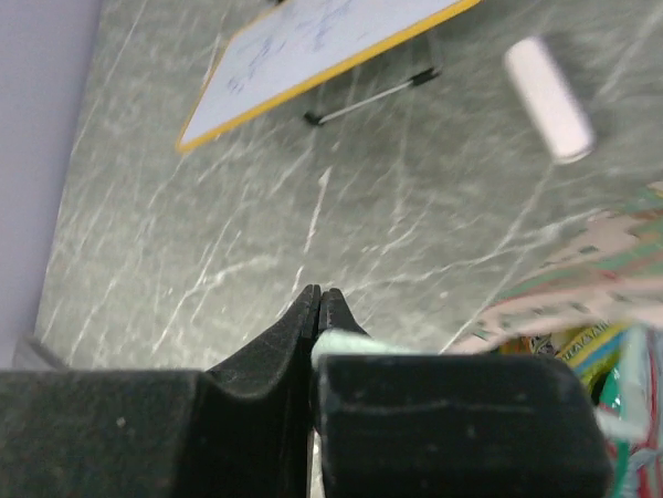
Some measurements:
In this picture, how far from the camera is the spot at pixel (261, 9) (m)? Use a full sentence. The spot at pixel (261, 9) has a depth from the camera of 0.53 m.
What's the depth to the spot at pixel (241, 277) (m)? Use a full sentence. In camera coordinates, the spot at pixel (241, 277) has a depth of 0.54 m.
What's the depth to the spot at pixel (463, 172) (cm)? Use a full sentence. The range from the camera to the spot at pixel (463, 172) is 40 cm.
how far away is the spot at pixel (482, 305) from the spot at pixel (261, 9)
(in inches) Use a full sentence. The 3D distance between the spot at pixel (261, 9) and the spot at pixel (482, 305) comes to 17 in.
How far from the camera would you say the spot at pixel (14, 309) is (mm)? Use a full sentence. The depth of the spot at pixel (14, 309) is 771 mm.
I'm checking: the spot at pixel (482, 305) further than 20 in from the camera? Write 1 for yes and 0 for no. 0
